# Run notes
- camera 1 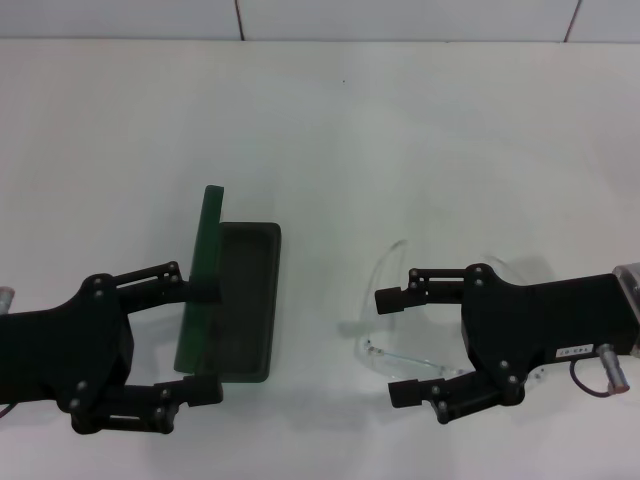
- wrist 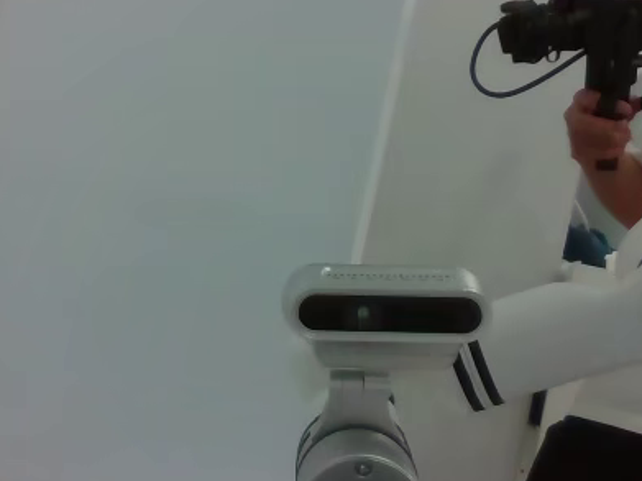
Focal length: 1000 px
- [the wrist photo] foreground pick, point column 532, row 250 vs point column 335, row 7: point column 335, row 7
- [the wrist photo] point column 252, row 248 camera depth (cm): 88.4
